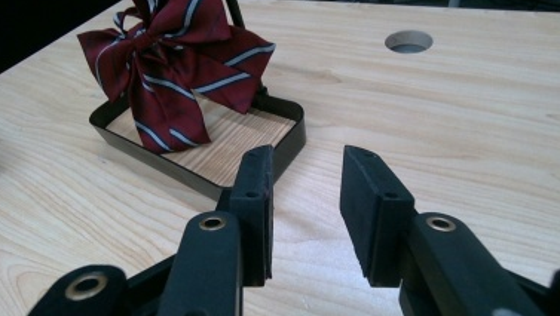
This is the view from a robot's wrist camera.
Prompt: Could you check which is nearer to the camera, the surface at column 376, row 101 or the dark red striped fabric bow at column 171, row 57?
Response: dark red striped fabric bow at column 171, row 57

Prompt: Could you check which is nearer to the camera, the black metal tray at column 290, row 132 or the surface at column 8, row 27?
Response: black metal tray at column 290, row 132

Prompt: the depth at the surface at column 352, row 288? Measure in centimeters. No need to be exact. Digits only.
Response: 19

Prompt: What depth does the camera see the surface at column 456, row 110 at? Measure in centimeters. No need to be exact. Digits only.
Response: 27

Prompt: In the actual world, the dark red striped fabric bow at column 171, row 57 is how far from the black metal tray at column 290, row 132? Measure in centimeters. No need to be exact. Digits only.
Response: 10

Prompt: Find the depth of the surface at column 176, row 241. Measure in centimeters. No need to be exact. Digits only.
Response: 23

